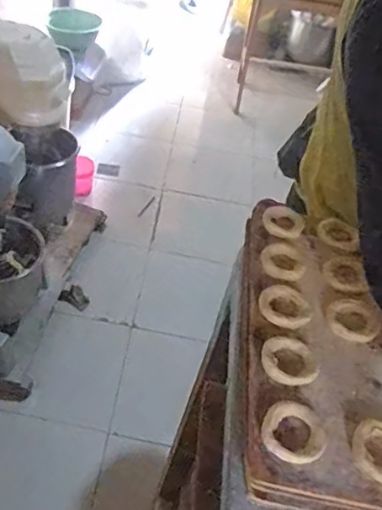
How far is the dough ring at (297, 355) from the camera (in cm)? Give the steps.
Edges: (261, 364), (317, 365)
True size ≈ 6.2 cm
Size in the image = √((317 - 261)² + (365 - 364)²) = 56 px
Focal length ≈ 560 px
Depth = focal length × true size / size in the image = 560 × 6.2 / 56 = 62.0 cm
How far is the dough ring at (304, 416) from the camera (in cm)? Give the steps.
Edges: (260, 432), (325, 433)
True size ≈ 6.5 cm
Size in the image = √((325 - 260)² + (433 - 432)²) = 65 px
Depth = focal length × true size / size in the image = 560 × 6.5 / 65 = 56.0 cm
